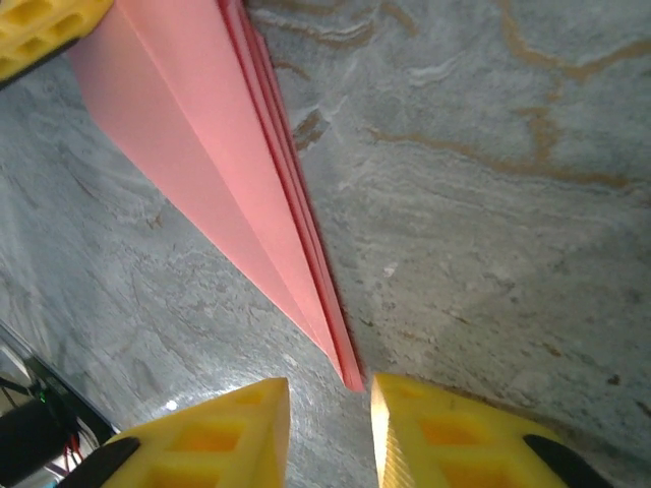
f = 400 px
how far should the hand go to the side and up or down to be in front of the salmon-pink paper plane
(Unit: cm)
4.3 cm to the left, 6.8 cm up
tcp to the salmon-pink paper plane along the approach axis, how far
(Unit: cm)
Approximately 5.0 cm
